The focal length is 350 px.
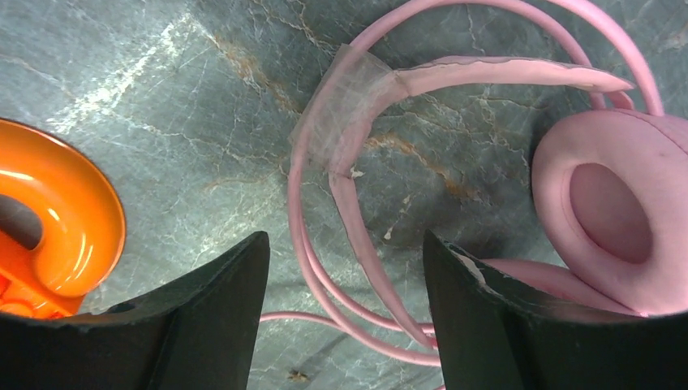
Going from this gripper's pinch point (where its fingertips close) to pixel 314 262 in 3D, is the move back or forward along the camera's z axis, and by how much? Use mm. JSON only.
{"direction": "forward", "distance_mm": 31}

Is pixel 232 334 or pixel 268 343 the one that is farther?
pixel 268 343

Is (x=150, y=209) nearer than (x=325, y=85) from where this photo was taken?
No

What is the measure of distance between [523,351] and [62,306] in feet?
0.615

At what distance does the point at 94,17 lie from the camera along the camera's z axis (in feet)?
0.440

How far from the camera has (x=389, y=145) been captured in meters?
0.190

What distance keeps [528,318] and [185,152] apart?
0.507 ft

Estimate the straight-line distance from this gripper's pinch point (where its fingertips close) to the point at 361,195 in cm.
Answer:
5.3

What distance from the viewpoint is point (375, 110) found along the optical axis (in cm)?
13.3

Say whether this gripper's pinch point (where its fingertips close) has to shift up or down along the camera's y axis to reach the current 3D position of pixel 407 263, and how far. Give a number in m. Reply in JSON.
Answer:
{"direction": "down", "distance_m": 0.025}

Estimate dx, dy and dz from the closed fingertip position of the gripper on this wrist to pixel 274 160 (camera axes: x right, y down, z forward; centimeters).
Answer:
(-3.6, -3.6, 2.7)

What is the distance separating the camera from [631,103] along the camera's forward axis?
0.564 ft

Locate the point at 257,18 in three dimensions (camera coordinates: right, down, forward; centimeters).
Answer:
(-3.9, -7.6, 14.9)

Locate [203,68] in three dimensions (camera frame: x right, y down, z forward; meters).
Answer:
(-0.063, -0.055, 0.151)

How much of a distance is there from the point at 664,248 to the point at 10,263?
27.3 centimetres

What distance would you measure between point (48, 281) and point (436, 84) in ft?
0.613

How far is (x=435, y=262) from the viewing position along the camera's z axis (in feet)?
0.414

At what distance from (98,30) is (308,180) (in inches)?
4.24

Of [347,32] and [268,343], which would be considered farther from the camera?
[268,343]

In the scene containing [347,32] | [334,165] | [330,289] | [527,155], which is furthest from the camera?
[527,155]

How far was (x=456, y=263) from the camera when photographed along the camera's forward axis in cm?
10.6

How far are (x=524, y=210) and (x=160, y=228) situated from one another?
8.77 inches

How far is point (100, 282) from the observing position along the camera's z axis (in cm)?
17.2

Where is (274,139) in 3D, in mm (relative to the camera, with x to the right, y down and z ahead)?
(-37, -28, 172)

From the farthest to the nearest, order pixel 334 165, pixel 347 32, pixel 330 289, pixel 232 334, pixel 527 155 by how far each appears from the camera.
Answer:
pixel 527 155 → pixel 330 289 → pixel 347 32 → pixel 334 165 → pixel 232 334

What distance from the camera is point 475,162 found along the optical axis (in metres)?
0.210

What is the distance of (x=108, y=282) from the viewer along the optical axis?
180mm
